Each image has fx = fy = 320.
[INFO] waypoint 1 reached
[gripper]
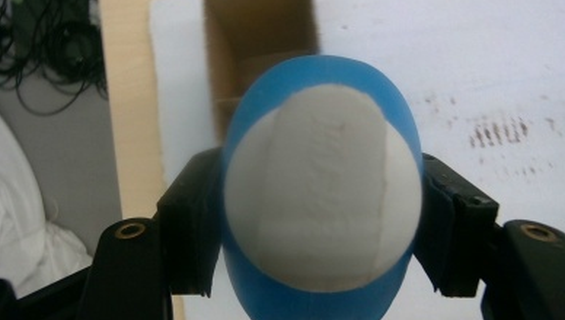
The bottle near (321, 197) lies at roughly 72 mm from the camera.
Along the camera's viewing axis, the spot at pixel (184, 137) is 454 mm out.
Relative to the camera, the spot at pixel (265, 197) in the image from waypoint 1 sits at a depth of 74 mm.
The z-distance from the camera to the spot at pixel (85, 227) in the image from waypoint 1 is 1172 mm.
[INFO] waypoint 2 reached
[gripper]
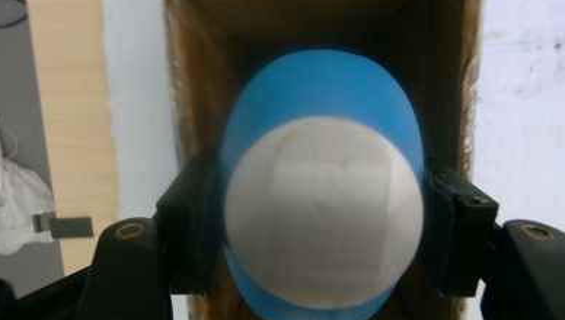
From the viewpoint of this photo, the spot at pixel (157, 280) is 58 mm away.
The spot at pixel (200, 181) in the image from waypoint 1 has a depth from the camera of 83 mm.
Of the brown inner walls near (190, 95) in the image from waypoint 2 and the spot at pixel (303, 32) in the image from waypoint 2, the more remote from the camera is the spot at pixel (303, 32) in the image from waypoint 2.
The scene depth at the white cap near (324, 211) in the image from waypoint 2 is 72 mm.
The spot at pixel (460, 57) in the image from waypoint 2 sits 102 mm from the camera.
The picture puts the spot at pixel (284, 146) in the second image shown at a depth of 72 mm.
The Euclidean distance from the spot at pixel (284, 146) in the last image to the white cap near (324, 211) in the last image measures 17 mm.
